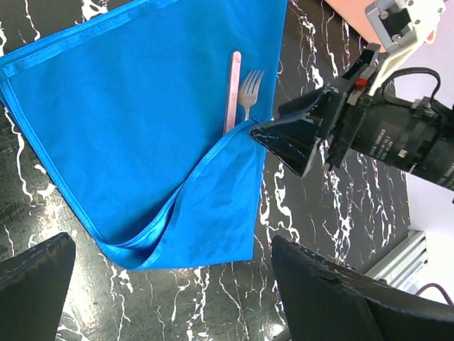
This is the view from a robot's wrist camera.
**Question:** The distance from the gripper fingertips to the silver fork at (x=249, y=88) is what?
**Answer:** About 0.335 m straight-line.

